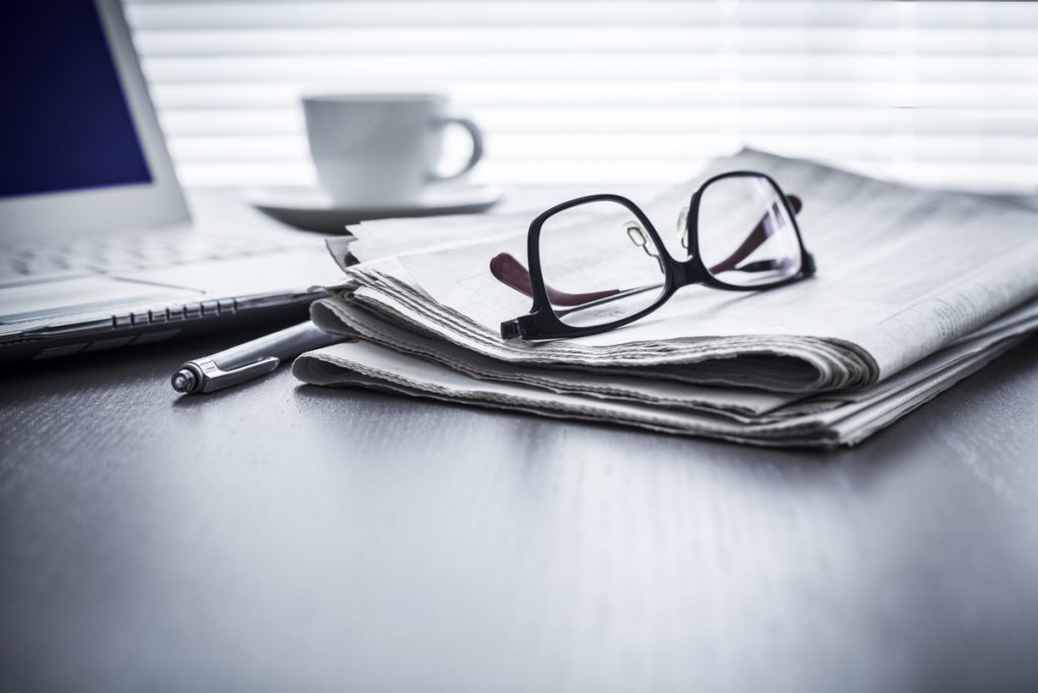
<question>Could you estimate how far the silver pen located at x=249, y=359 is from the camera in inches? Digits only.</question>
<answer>21.9</answer>
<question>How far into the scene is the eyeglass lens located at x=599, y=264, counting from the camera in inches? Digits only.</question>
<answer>23.3</answer>
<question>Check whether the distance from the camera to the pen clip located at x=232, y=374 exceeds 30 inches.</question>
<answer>No</answer>
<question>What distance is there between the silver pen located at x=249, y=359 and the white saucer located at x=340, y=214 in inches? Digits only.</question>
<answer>10.2</answer>
